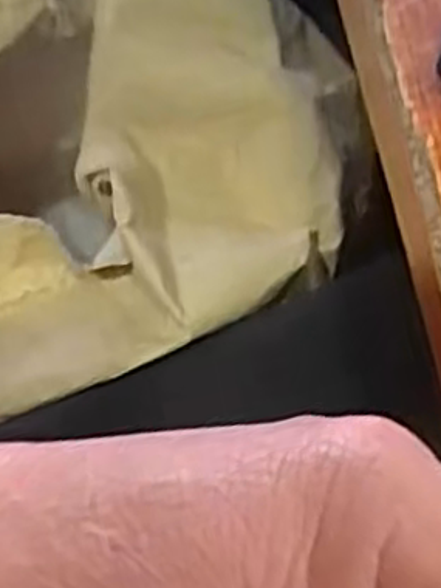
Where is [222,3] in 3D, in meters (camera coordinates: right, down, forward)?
(0.001, -0.136, 0.501)

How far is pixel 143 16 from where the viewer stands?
0.482 m

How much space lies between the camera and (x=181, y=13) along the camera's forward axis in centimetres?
48.8

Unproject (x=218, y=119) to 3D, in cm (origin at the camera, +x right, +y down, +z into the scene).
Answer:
(0.0, -8.0, 48.6)

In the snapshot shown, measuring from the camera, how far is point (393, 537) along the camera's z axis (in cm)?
14.5

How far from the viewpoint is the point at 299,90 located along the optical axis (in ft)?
1.601

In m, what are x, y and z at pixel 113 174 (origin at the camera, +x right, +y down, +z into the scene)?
(-0.043, -0.048, 0.425)

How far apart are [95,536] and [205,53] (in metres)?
0.370

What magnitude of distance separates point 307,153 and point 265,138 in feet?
0.073

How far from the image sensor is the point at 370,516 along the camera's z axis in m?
0.146

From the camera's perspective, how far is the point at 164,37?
484 mm

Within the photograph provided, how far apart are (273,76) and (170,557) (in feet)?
1.215

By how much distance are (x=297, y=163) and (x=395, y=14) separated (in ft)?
0.589

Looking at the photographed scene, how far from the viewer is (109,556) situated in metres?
0.142

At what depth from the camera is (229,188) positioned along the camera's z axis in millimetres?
481

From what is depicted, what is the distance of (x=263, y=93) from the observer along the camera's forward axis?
0.481 metres
